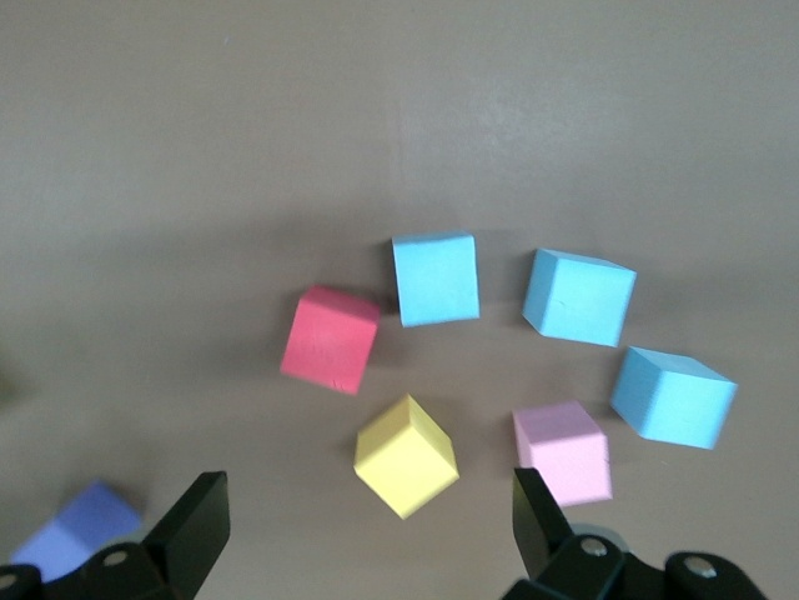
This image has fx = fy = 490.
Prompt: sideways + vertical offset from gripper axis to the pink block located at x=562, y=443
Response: Right by 0.142 m / down by 0.079 m

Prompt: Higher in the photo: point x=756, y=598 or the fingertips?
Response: The fingertips

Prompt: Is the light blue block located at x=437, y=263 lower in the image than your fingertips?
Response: No

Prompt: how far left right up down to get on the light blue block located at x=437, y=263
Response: Right by 0.038 m / up by 0.066 m

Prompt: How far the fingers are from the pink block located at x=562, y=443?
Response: 0.270 m

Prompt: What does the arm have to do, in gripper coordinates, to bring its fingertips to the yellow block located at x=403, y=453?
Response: Right by 0.014 m / down by 0.087 m / forward by 0.215 m

